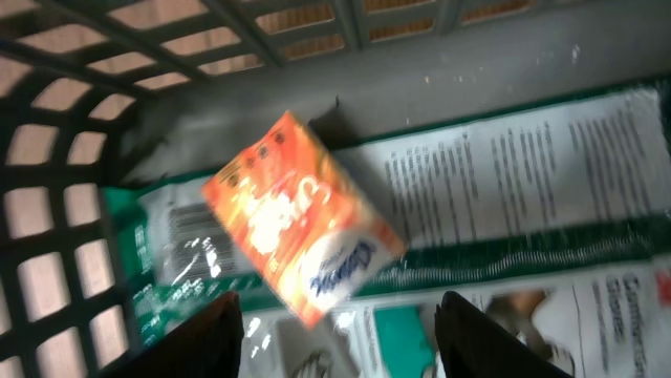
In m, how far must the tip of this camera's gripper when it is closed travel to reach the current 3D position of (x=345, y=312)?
0.069

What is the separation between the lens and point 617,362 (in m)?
0.146

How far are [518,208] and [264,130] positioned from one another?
4.79 inches

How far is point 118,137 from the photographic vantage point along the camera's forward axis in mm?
172

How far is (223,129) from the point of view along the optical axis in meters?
0.172

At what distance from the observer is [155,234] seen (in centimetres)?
17.4

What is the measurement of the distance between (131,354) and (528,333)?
0.195 meters

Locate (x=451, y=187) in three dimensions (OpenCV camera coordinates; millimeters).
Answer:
(50, -1, 150)

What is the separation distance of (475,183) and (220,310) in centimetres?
11.5

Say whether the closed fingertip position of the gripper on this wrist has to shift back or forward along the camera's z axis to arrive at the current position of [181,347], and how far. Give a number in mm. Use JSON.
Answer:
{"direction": "back", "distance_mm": 32}

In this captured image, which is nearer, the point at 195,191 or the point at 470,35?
the point at 470,35

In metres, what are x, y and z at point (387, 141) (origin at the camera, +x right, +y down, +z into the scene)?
(0.022, -0.022, 0.154)

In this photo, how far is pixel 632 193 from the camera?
140 millimetres

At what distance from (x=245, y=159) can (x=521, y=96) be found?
12.2 cm

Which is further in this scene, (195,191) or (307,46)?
(195,191)

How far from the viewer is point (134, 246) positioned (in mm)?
177

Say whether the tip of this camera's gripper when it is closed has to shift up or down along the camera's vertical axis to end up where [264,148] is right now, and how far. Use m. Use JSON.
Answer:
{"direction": "up", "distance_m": 0.050}

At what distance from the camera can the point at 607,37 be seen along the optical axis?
0.142m

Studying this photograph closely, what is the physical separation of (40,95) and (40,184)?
0.041m

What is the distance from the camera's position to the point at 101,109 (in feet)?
0.506

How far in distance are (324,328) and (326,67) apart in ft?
0.399

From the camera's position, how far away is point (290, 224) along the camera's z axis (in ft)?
0.434

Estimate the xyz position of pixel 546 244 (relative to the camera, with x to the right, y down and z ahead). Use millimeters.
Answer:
(89, 23, 145)

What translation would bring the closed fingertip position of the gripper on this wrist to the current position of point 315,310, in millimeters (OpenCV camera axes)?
(-8, 13, 37)
